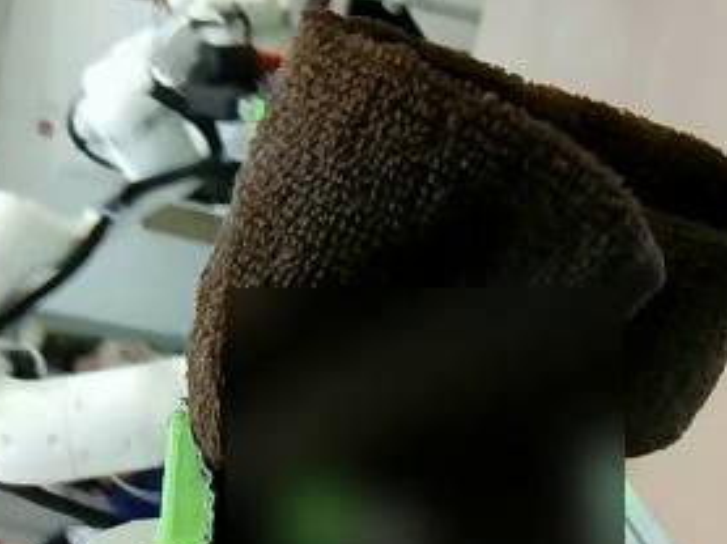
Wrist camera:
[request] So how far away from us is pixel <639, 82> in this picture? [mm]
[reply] From where the picture was taken, pixel <639, 82> is about 705mm away.
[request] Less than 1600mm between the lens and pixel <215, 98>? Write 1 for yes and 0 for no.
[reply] 1
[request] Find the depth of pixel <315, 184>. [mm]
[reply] Looking through the camera, pixel <315, 184> is about 118mm away.
